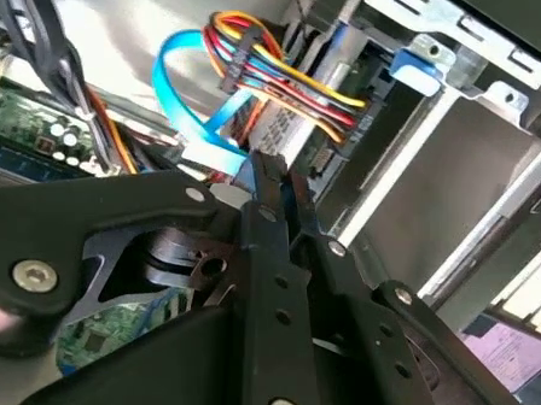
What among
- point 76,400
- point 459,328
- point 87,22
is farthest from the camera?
point 87,22

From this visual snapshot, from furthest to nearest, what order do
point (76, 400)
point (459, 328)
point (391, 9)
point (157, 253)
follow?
1. point (459, 328)
2. point (391, 9)
3. point (157, 253)
4. point (76, 400)

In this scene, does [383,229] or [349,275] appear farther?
[383,229]

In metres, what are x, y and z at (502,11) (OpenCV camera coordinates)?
(0.069, -0.057, 0.148)

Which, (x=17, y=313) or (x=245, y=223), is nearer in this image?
(x=17, y=313)

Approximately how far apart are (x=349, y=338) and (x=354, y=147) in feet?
0.344

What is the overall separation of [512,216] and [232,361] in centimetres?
15.4

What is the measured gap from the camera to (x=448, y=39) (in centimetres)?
16.6

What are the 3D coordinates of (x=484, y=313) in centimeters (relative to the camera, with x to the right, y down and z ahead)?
(19.5, 10.3, 44.6)

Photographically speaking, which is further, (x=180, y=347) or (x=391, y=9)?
(x=391, y=9)

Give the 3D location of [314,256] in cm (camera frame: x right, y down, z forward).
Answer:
(1.1, 1.4, 12.1)

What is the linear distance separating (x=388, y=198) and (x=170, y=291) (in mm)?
216

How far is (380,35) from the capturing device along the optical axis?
0.566 feet

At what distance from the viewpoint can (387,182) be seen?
19.4cm

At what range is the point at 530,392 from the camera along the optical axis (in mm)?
526

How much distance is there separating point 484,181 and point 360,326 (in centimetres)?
15.9

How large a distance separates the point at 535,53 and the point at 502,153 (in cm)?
6.8

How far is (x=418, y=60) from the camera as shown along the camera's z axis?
168 mm

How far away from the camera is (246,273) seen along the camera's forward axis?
9.3 centimetres

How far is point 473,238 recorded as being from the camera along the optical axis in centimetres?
19.6

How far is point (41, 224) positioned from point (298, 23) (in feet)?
0.705

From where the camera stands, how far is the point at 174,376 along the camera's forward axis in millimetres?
70

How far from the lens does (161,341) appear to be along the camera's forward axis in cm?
7.5
